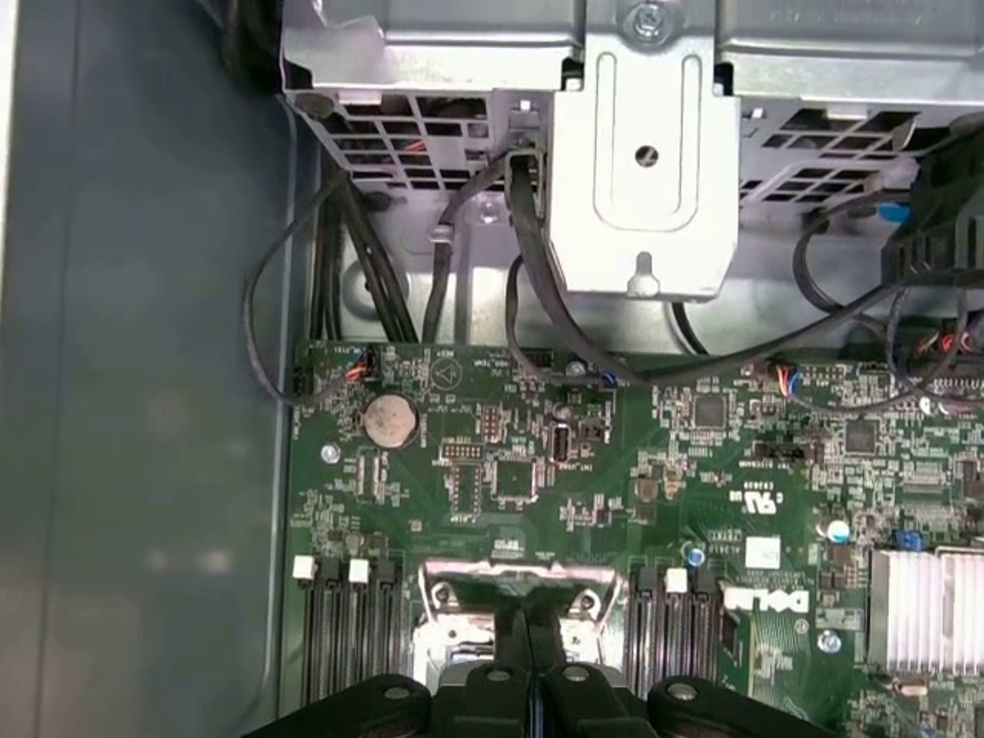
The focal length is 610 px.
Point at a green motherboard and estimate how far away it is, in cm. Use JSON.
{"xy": [698, 523], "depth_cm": 23.4}
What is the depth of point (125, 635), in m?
0.143
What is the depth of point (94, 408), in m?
0.128
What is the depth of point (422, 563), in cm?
23.7
